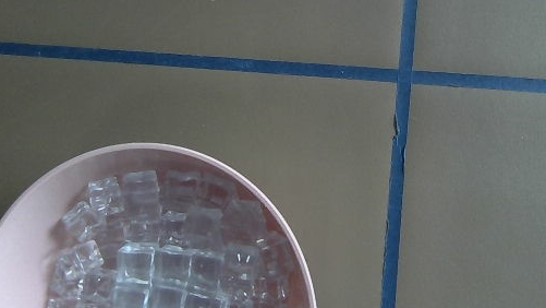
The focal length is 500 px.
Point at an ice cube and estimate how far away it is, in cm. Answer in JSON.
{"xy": [82, 222], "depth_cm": 33.6}
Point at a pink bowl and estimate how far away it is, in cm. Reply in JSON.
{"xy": [9, 289], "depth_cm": 31.3}
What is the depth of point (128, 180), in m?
0.336
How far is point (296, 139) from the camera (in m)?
0.381
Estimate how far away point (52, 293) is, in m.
0.338
